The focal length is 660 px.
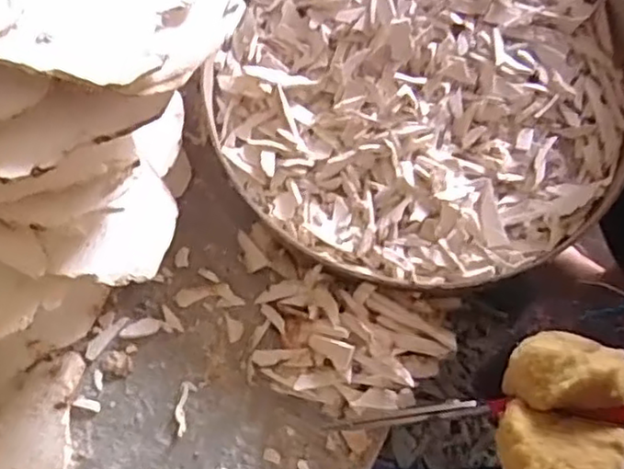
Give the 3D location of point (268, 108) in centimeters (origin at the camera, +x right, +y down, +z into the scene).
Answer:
(-3.1, -9.1, 46.5)

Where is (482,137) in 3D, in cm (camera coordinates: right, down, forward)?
(12.1, -6.9, 45.8)

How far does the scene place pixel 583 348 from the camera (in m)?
0.332

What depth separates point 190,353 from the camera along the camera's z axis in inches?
18.06

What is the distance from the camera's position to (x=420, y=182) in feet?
1.459

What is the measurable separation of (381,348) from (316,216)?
0.099 meters

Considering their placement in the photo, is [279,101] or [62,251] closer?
[62,251]

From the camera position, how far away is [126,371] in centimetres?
45.7

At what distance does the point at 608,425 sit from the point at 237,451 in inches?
9.02

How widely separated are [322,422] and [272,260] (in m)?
0.112

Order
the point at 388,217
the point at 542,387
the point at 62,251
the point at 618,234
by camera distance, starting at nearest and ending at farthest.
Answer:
1. the point at 542,387
2. the point at 62,251
3. the point at 388,217
4. the point at 618,234

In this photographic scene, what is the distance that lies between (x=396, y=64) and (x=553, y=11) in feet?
0.396

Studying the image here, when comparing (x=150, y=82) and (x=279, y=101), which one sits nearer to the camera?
(x=150, y=82)

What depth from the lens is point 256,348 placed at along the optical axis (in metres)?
0.452

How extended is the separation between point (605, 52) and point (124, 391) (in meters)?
0.410

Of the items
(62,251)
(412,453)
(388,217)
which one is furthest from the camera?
(412,453)

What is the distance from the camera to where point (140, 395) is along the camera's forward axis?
1.484 feet

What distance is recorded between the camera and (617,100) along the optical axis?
456 millimetres

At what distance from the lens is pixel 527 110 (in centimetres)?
45.6

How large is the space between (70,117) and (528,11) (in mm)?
319

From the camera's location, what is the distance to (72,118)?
0.341 meters

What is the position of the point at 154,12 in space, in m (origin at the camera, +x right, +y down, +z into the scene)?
(-0.083, -0.118, 0.342)
